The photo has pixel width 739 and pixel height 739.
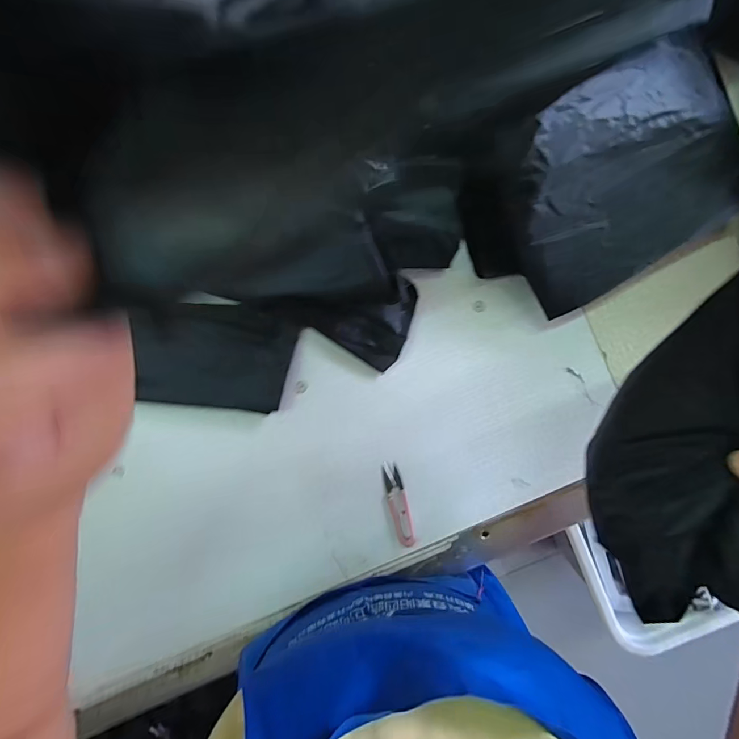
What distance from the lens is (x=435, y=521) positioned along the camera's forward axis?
493 millimetres

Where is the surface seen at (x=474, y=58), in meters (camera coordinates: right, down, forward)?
(0.108, -0.319, 0.411)

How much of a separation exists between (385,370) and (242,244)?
21.5cm

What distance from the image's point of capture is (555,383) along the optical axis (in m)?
0.495

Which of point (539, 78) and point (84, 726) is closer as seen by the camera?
point (539, 78)

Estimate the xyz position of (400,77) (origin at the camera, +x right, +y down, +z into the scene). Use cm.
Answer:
(3.2, -29.8, 40.8)

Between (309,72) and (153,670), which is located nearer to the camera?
(309,72)

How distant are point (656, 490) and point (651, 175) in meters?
0.318

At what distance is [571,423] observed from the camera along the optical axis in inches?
19.50

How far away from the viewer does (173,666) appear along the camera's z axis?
1.634ft

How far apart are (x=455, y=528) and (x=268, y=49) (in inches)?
21.16

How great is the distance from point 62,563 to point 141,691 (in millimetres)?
457

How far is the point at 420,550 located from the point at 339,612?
0.130m

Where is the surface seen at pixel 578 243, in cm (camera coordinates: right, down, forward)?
(22.1, -13.3, 42.4)

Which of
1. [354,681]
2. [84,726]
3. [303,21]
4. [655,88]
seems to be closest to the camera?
[354,681]

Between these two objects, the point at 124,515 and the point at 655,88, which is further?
the point at 124,515

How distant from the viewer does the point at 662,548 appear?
26.1 cm

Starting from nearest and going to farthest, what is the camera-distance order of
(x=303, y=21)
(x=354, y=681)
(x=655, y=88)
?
(x=354, y=681) → (x=303, y=21) → (x=655, y=88)

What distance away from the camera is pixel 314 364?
49.0 centimetres

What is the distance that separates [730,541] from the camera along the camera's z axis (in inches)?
9.31

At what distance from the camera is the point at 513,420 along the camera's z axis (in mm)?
498

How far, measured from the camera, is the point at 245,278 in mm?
456

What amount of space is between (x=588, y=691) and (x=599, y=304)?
404 mm
